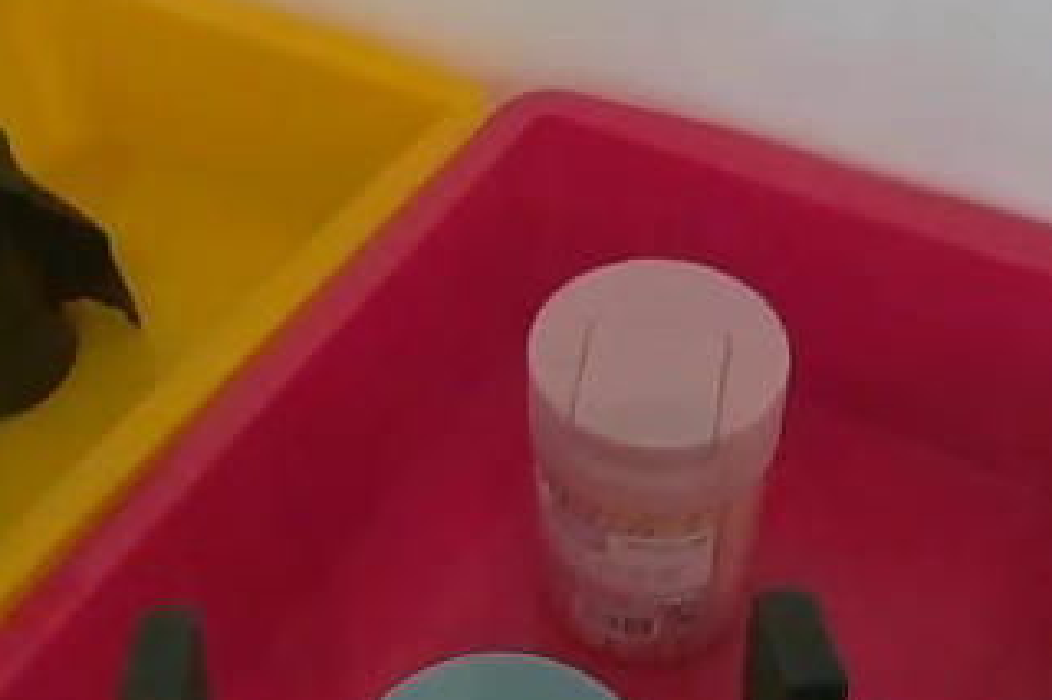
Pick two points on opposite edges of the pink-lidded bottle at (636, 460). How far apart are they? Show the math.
Real size: about 4.3 cm
Edges: (537, 460), (767, 460)
Size in the image = 767 - 537 = 230 px
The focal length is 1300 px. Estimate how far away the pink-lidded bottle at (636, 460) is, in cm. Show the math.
Distance from the camera = focal length * real size / size in the image = 1300 * 4.3 / 230 = 24.3 cm
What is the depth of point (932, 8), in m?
0.270
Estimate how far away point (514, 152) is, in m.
0.317
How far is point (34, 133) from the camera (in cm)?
43.2
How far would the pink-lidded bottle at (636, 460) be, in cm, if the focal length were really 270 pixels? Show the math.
Distance from the camera = focal length * real size / size in the image = 270 * 4.3 / 230 = 5.0 cm
